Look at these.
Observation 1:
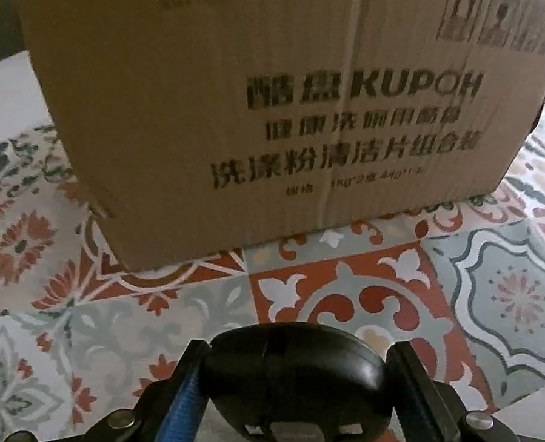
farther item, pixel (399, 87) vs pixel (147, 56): pixel (399, 87)
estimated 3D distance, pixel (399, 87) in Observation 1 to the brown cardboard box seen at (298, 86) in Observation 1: 4.1 cm
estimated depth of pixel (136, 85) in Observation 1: 10.6 cm
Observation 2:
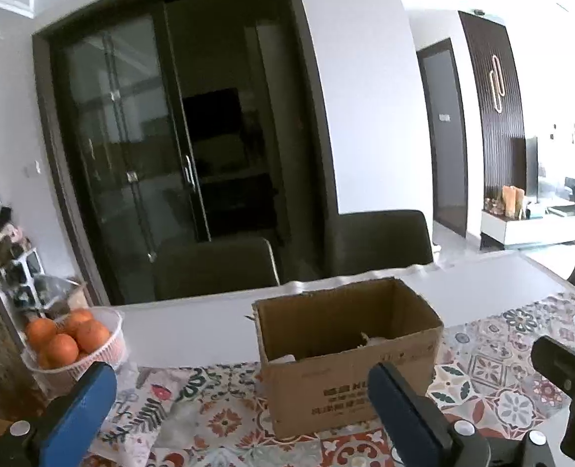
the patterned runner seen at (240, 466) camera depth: 31.4 cm
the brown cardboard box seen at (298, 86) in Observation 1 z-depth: 12.3 cm
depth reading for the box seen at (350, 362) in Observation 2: 32.2 cm
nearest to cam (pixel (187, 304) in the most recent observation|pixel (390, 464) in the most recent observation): pixel (390, 464) in the most recent observation
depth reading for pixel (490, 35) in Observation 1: 11.9 cm
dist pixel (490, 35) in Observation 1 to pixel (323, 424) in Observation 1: 15.6 cm
